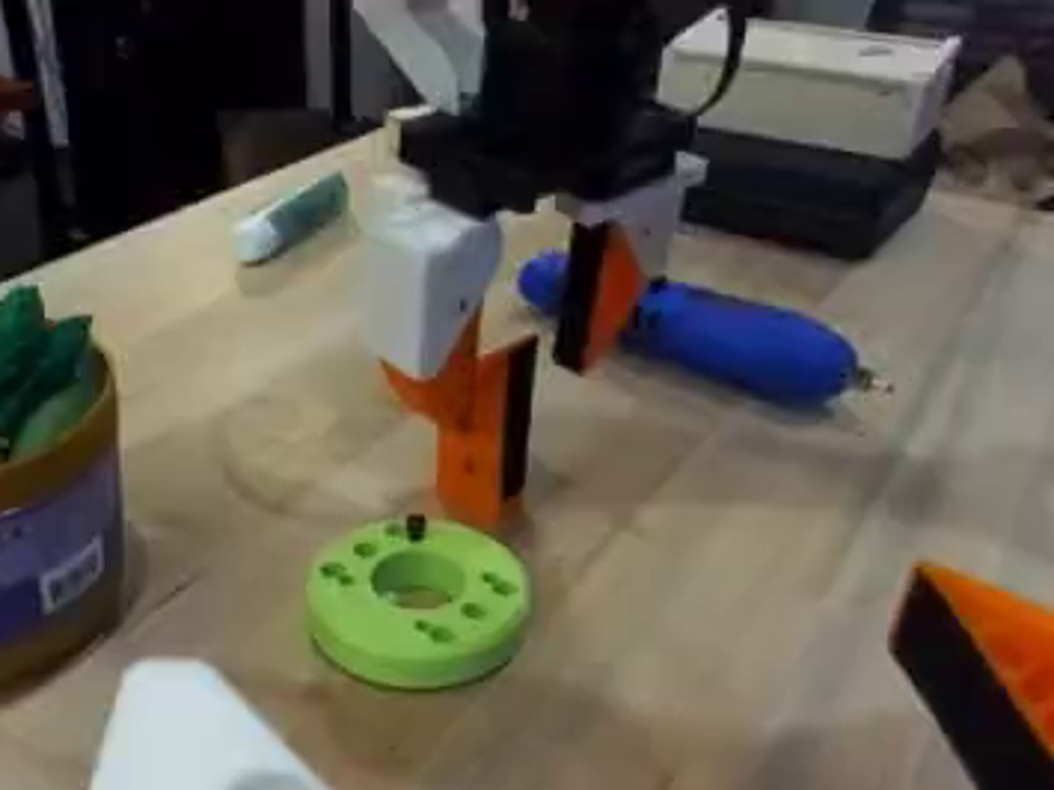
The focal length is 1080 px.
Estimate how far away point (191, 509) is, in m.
0.50
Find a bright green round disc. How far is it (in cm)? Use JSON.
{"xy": [417, 595], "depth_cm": 44.9}
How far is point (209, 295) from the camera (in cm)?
70.2
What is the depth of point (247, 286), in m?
0.71
